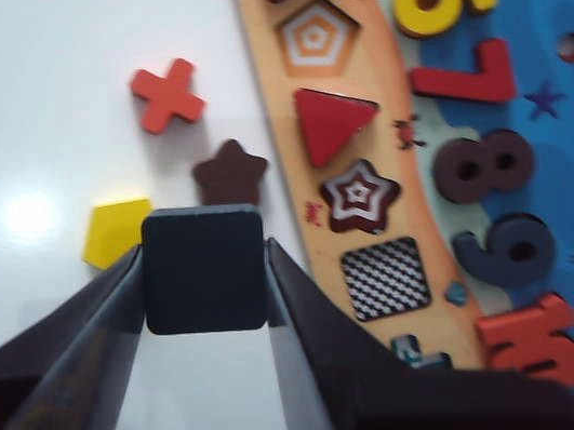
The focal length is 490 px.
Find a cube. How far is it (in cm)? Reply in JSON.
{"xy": [204, 268], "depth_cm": 10.9}
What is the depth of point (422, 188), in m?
0.227
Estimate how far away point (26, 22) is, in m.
0.223
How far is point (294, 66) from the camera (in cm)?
23.1
